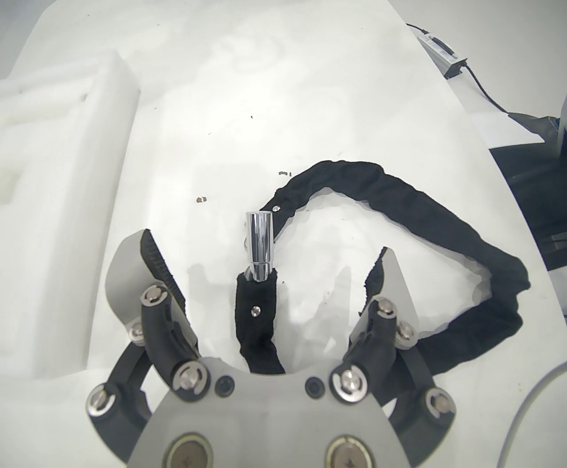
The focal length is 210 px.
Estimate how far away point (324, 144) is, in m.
0.207
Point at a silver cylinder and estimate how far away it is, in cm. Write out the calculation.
Position in the image: (258, 221)
Endpoints: (259, 211), (260, 281)
Apparent size = sqrt((260 - 259)**2 + (281 - 211)**2) = 70 px
Actual size ~ 4.6 cm
Distance = focal length * actual size / apparent size = 210 * 4.6 / 70 = 13.8 cm
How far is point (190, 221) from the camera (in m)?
0.188
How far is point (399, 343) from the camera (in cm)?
7.3
